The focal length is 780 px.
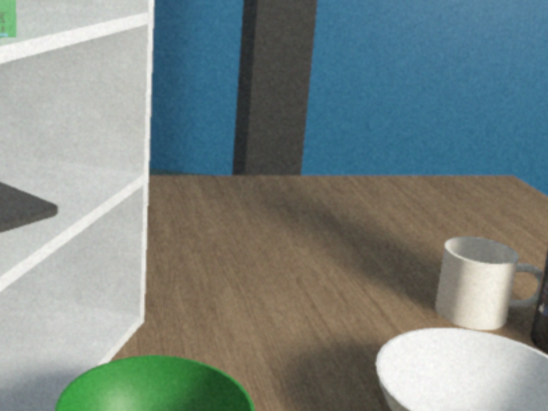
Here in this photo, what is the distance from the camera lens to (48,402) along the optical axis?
675mm

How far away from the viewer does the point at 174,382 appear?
2.191ft

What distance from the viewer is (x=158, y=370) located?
66.7 centimetres

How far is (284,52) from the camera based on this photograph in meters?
2.134

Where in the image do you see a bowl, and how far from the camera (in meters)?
[483, 398], 0.751 meters

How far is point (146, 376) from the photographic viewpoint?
0.665 metres

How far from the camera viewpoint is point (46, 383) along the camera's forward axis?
2.300 feet

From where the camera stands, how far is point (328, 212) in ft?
3.978

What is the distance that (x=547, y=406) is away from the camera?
0.719 meters
